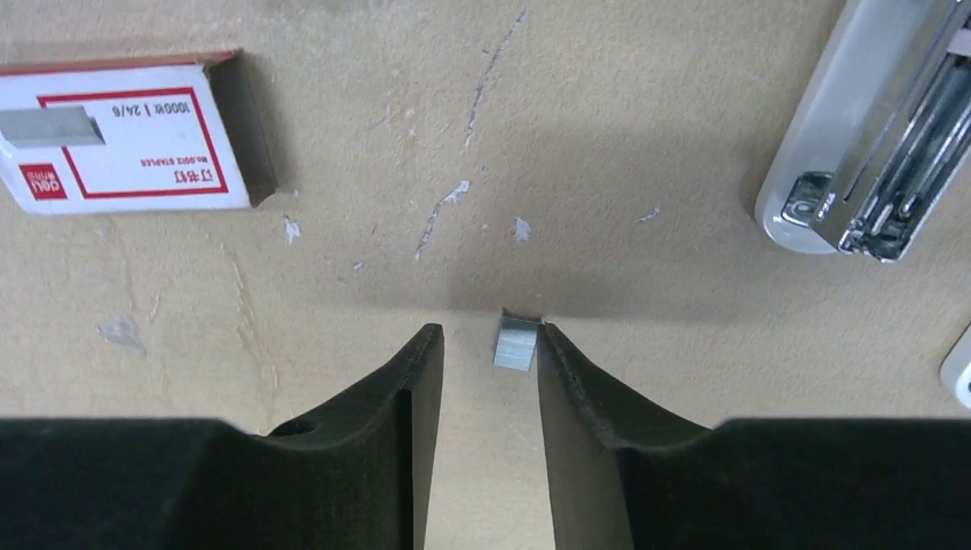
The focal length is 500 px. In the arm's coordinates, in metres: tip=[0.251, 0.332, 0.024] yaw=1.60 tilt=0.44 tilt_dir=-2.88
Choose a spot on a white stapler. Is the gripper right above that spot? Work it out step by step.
White stapler: pixel (842, 127)
Where the gripper would land: (494, 311)
Error right in the image ≈ 0.085 m
Error up in the image ≈ 0.062 m
Image right, in the arm's axes = (cos(yaw), sin(yaw)) = (cos(1.60), sin(1.60)) = (-0.029, 1.000)
Image up, in the arm's axes = (-sin(yaw), cos(yaw)) = (-1.000, -0.029)
Move = error right × image right + error up × image up = 0.085 × (-0.029, 1.000) + 0.062 × (-1.000, -0.029) = (-0.064, 0.083) m
New position = tip + move = (0.251, 0.332) + (-0.064, 0.083) = (0.187, 0.415) m
Distance to move = √((-0.064)² + 0.083²) = 0.105 m
Lined up (within 0.02 m)? 0.105 ≥ 0.02, so no
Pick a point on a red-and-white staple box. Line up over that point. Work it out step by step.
Red-and-white staple box: pixel (120, 134)
Where the gripper would land: (494, 311)
Error right in the image ≈ -0.093 m
Error up in the image ≈ 0.058 m
Image right, in the arm's axes = (cos(yaw), sin(yaw)) = (cos(1.60), sin(1.60)) = (-0.029, 1.000)
Image up, in the arm's axes = (-sin(yaw), cos(yaw)) = (-1.000, -0.029)
Move = error right × image right + error up × image up = -0.093 × (-0.029, 1.000) + 0.058 × (-1.000, -0.029) = (-0.055, -0.095) m
New position = tip + move = (0.251, 0.332) + (-0.055, -0.095) = (0.196, 0.237) m
Distance to move = √((-0.055)² + (-0.095)²) = 0.110 m
Lined up before moving (within 0.02 m)? 0.110 ≥ 0.02, so no
